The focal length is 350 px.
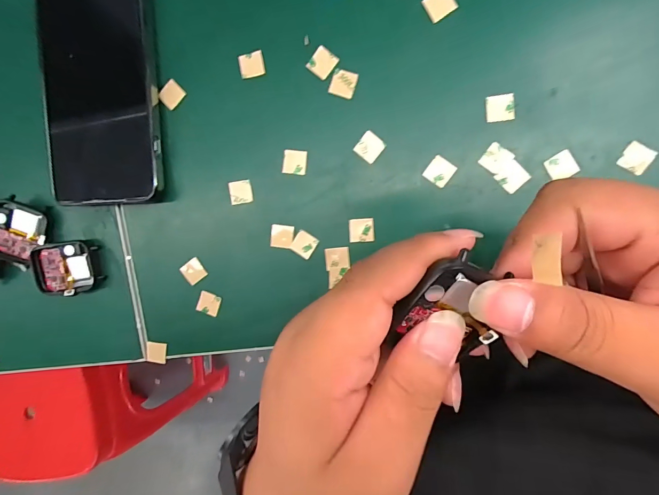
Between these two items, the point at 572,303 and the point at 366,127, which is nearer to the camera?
the point at 572,303

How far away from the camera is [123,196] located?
23.3 centimetres

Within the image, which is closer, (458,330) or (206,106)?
(458,330)

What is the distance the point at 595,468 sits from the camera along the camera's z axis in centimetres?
21.4

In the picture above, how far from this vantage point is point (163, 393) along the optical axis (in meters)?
1.097

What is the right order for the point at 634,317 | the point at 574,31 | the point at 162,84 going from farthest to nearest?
the point at 162,84 → the point at 574,31 → the point at 634,317

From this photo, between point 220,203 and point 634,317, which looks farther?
point 220,203

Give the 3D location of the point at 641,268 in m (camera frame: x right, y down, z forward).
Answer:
(0.104, 0.007, 0.117)

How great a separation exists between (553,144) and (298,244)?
0.559 ft

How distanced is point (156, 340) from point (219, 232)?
0.095m

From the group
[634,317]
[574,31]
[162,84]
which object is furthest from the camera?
[162,84]

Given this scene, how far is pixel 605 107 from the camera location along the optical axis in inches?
8.17

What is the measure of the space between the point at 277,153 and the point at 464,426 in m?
0.228

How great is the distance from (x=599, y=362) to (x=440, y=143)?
0.152 m

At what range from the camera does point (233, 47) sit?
0.234m

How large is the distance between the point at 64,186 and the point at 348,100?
0.203 m

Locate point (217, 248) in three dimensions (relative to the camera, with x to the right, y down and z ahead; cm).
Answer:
(-8.0, 0.1, 24.9)

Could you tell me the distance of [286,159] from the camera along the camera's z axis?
234 mm

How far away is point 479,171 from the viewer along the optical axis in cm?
21.9

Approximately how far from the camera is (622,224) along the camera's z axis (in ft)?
0.371

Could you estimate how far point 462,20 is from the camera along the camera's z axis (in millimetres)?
212

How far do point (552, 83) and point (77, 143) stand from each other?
0.305 m

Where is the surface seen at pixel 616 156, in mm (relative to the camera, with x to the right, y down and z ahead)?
(170, -54, 207)
